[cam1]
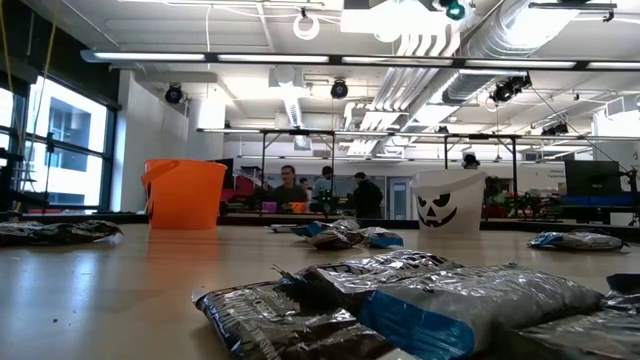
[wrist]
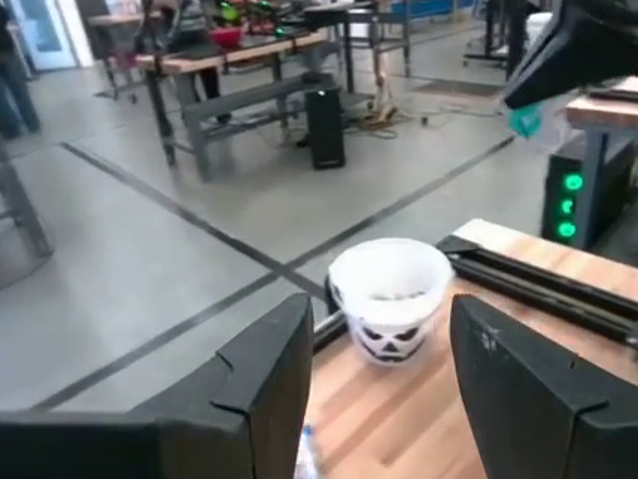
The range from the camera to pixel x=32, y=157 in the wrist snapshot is 463 centimetres.
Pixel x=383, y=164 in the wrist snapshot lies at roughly 351 centimetres from the camera.
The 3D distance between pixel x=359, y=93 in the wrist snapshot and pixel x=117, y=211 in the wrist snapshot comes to 263 centimetres.
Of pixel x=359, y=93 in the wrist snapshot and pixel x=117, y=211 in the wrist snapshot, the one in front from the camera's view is pixel x=117, y=211 in the wrist snapshot.
